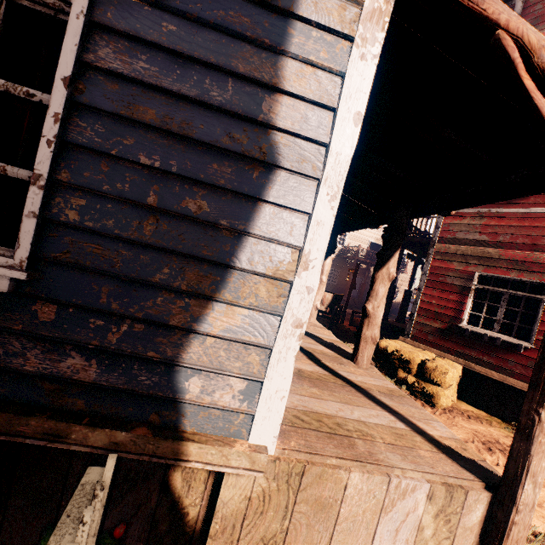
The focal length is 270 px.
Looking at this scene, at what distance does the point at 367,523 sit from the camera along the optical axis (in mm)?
1839

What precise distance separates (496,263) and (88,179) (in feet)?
28.3

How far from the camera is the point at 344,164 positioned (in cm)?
166

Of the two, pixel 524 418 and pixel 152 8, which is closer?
pixel 152 8

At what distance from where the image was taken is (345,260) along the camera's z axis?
28.3 m

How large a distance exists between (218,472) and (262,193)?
5.99 ft

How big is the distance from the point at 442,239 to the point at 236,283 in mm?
8286

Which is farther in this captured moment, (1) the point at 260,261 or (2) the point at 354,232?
(2) the point at 354,232

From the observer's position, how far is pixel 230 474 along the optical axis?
1691mm

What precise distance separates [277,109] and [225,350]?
57.7 inches

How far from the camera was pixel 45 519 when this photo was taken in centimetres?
168

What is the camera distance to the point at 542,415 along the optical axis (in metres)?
1.83

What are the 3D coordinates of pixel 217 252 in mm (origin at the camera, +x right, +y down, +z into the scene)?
(-323, -118, 1603)

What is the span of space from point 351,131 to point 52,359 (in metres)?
2.17

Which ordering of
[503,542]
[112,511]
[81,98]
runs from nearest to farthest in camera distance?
1. [81,98]
2. [112,511]
3. [503,542]

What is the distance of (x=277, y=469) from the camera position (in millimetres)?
1730

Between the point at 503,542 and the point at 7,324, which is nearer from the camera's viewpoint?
the point at 7,324

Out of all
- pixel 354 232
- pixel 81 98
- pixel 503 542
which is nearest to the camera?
pixel 81 98

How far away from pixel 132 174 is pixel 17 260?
0.74m

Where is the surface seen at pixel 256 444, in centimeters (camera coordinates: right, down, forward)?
(-10, 106, 168)

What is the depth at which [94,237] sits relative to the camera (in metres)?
1.52

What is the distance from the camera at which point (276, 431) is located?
66.8 inches

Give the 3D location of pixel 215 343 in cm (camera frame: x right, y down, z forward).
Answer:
(-34, 43, 165)
